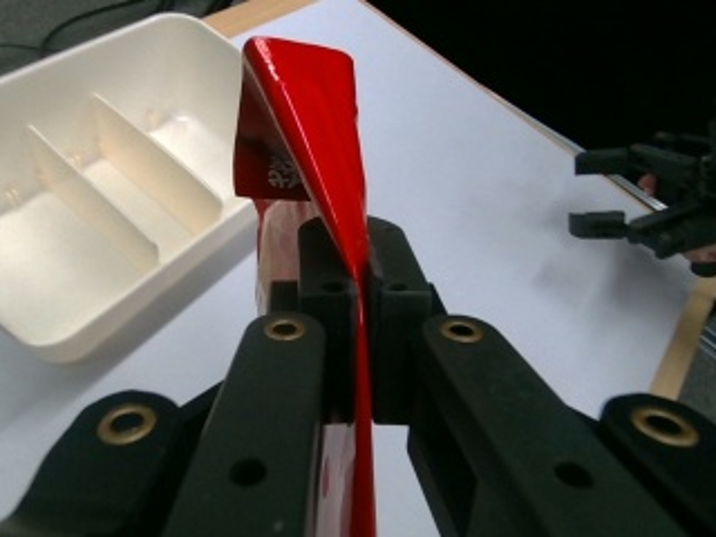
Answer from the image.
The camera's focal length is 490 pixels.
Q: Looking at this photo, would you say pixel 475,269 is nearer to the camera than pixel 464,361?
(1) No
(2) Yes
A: 1
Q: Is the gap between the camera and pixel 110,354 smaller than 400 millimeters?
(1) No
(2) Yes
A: 2
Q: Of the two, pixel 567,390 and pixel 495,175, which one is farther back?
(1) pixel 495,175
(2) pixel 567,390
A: 1
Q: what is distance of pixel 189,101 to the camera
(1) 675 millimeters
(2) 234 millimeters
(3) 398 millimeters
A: 3
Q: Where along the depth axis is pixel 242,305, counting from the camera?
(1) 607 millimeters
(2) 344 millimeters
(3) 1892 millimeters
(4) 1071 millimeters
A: 2
